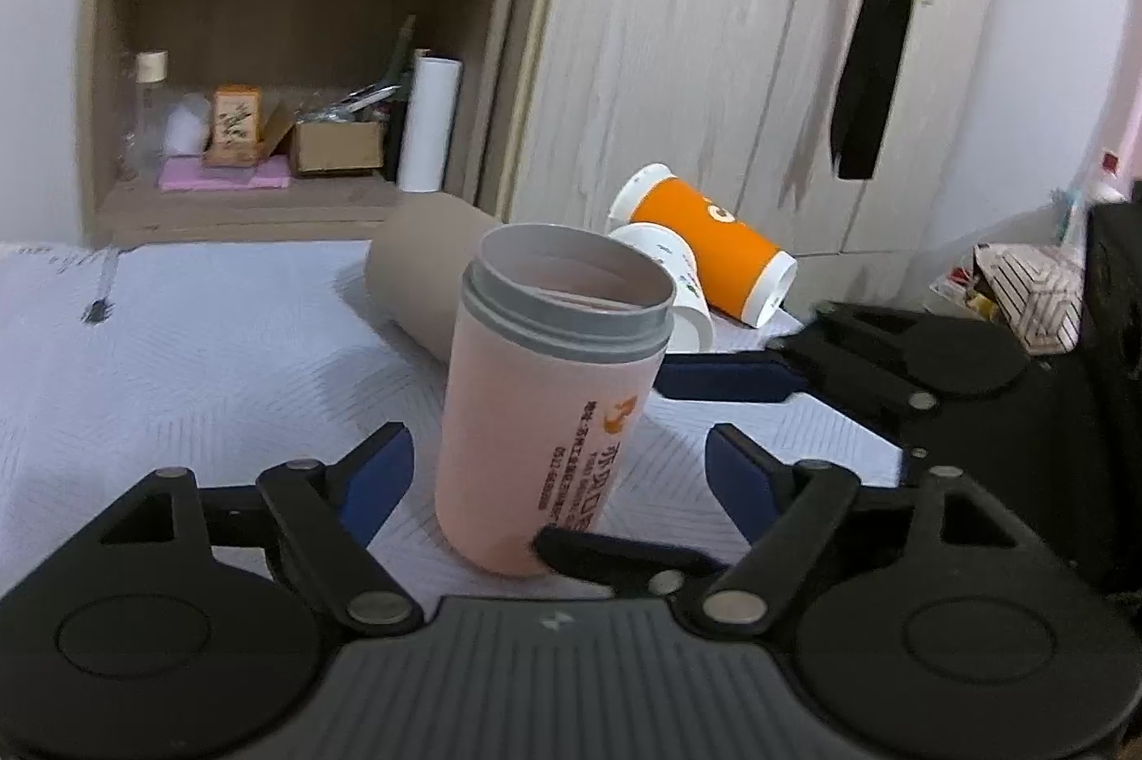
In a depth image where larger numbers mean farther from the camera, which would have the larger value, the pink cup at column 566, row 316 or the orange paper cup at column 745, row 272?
The orange paper cup
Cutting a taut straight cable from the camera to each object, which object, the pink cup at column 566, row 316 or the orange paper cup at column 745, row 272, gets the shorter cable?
The pink cup
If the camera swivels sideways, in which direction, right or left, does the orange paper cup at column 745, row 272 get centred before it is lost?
Right
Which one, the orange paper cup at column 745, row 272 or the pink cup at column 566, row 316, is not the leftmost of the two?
The orange paper cup
